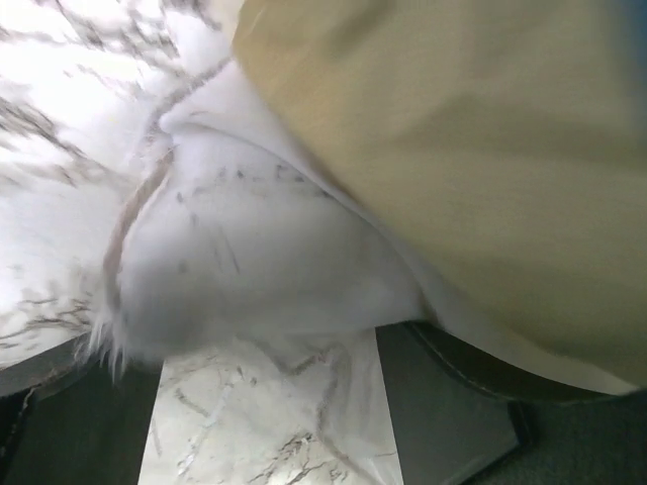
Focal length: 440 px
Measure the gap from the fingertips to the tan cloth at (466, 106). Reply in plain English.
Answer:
The separation between the fingertips and the tan cloth at (466, 106) measures 8.5 cm.
